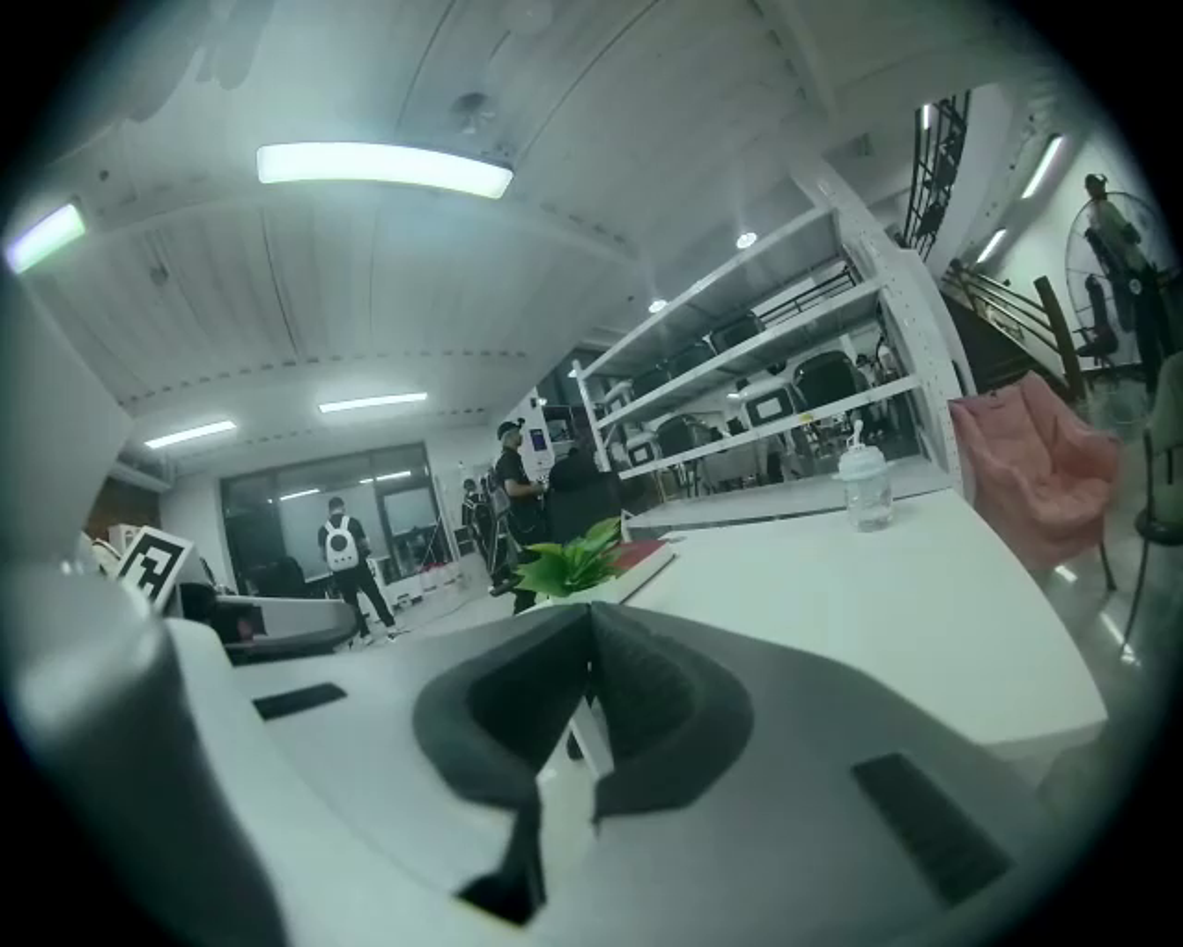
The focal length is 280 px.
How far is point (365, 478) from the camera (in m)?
3.666
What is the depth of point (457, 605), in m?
3.104
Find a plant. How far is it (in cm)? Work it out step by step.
Position in the image: (575, 559)
Endpoints: (561, 544), (578, 591)
Size in the image = √((578 − 561)² + (591 − 544)²) = 50 px
Actual size ≈ 6.9 cm
Depth = focal length × actual size ÷ size in the image = 280 × 6.9 ÷ 50 = 38.6 cm
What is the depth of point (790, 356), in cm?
149.8
